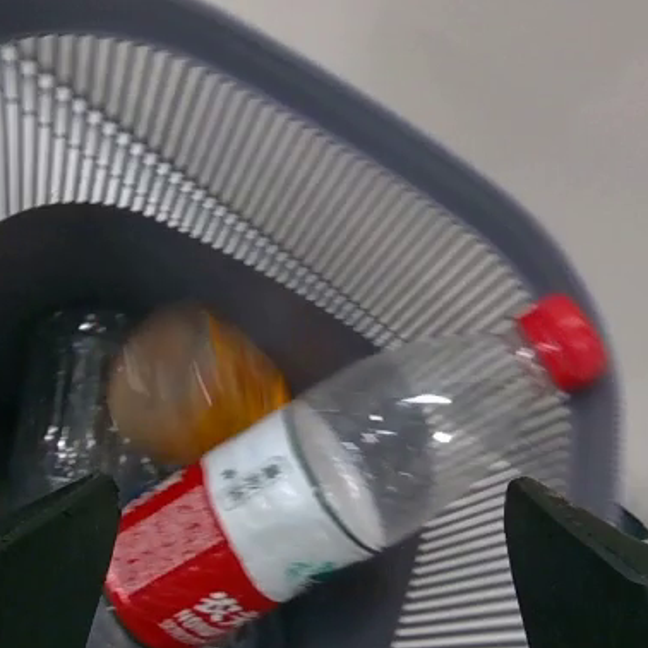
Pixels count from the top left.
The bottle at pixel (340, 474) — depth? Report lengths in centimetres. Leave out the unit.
22.9
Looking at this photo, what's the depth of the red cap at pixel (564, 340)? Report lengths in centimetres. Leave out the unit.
22.8
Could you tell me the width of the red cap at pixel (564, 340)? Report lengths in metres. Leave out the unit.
0.021
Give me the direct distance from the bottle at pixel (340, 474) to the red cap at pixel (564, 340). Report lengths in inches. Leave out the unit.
3.5
